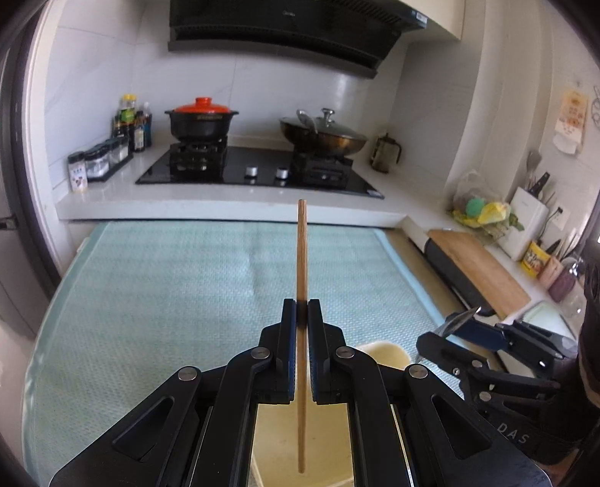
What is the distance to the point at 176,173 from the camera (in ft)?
1.944

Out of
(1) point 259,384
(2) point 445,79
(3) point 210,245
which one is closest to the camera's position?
(1) point 259,384

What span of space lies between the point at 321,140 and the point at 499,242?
29.98 inches

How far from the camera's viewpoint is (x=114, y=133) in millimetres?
623

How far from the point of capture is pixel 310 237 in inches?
21.94

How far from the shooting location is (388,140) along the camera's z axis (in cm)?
97.5

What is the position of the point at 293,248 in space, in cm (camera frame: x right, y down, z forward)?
(-1.5, 1.1, 51.7)

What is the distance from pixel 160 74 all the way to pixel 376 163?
108.6cm

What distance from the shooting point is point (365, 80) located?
89.7cm

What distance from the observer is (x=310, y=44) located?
0.678m

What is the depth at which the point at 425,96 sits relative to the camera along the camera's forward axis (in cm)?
77.1

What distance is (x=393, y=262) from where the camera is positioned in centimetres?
54.6

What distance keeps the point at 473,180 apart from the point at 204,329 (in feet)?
3.160

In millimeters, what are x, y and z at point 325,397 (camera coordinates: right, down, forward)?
(8, 48, 62)

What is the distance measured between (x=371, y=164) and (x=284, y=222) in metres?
0.734

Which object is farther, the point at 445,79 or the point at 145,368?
the point at 445,79

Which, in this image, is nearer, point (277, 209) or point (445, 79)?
point (277, 209)
